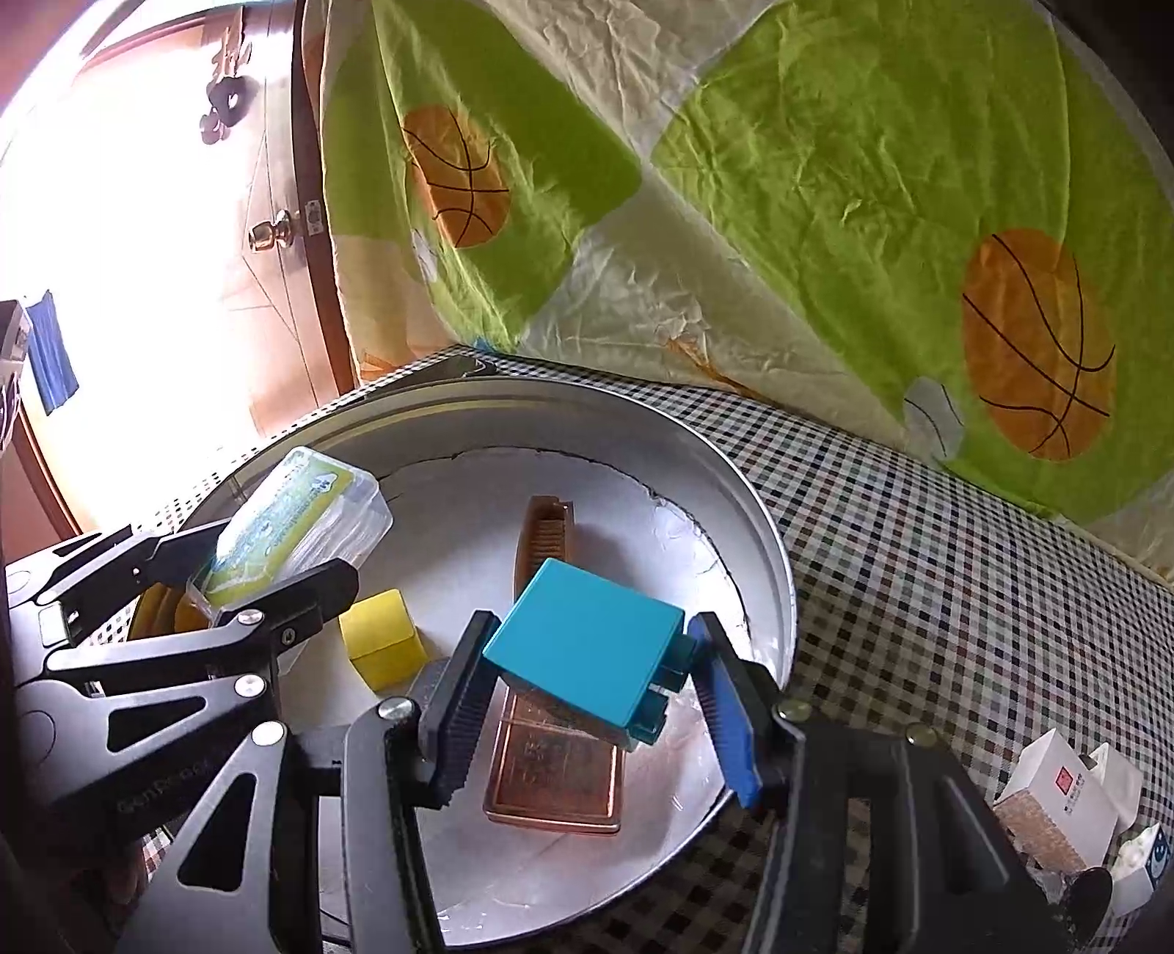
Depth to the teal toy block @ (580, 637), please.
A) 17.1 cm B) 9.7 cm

B

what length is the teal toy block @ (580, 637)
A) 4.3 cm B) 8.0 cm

A

